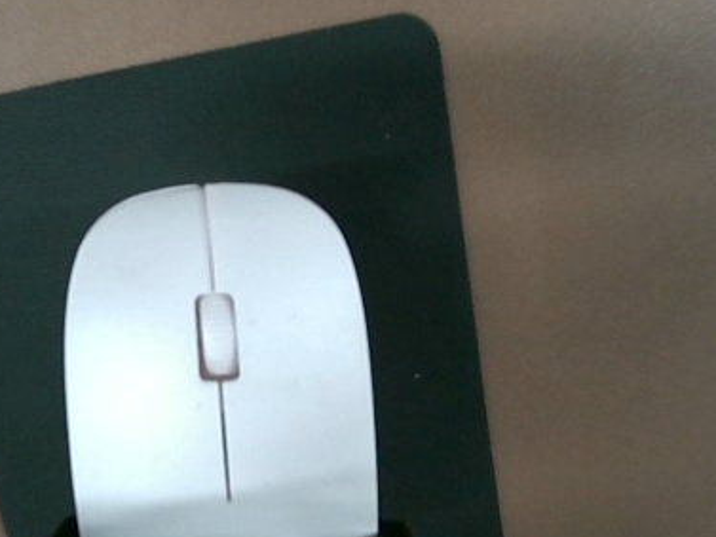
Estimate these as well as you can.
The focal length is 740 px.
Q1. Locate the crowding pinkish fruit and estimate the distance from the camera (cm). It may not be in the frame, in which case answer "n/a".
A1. n/a

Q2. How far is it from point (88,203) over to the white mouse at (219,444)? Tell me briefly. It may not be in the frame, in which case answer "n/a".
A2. My estimate is 10.8 centimeters.

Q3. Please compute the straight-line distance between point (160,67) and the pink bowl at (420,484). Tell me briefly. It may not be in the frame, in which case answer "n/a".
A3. n/a

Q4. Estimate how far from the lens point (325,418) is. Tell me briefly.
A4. Its depth is about 14.0 centimeters.

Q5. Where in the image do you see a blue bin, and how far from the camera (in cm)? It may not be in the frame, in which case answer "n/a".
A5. n/a

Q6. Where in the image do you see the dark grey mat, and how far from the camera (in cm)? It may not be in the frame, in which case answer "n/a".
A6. (428,217), 22.5 centimeters

